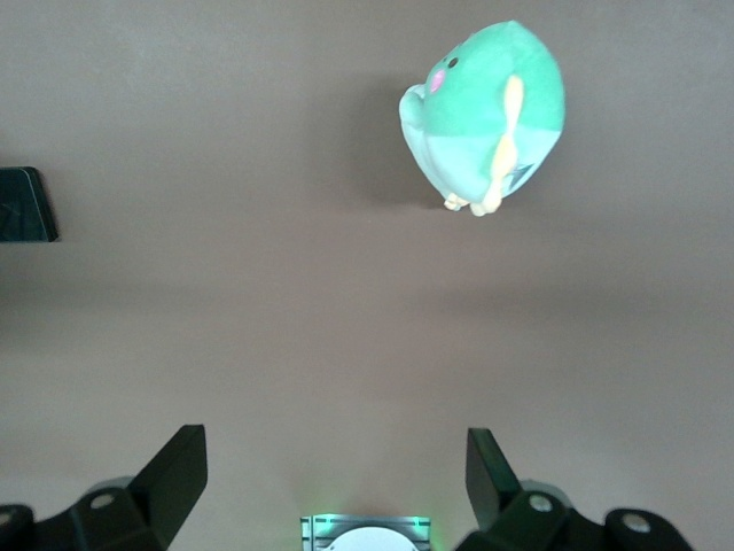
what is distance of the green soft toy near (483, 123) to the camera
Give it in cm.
About 30.4 centimeters.
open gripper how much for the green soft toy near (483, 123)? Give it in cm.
About 10.6 centimeters.
